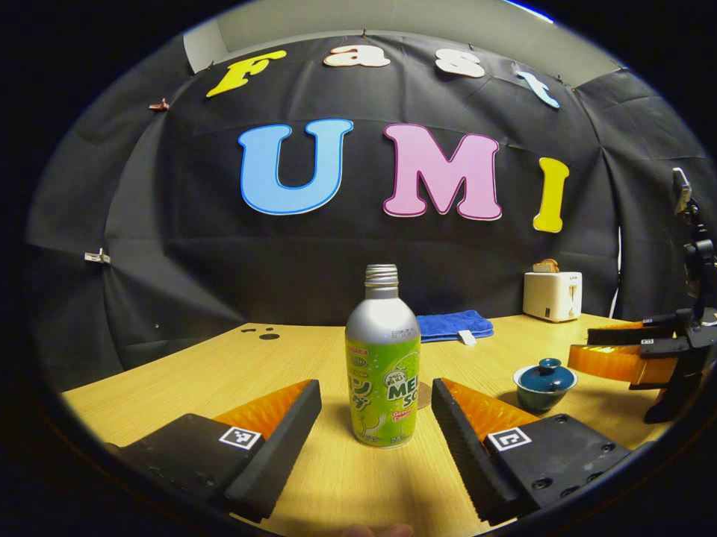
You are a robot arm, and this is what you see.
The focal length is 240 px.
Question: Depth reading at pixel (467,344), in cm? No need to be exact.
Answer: 50 centimetres

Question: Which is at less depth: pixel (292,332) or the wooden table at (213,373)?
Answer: the wooden table at (213,373)

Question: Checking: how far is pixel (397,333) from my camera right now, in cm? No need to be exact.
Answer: 19 centimetres

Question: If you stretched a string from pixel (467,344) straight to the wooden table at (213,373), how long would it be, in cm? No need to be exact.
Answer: 57 centimetres

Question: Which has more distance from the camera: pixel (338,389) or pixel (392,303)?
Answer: pixel (338,389)

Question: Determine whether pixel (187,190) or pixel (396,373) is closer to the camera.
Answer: pixel (396,373)

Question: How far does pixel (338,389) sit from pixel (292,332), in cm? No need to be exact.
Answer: 32 centimetres

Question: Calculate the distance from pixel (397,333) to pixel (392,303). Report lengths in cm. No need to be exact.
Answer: 3 centimetres

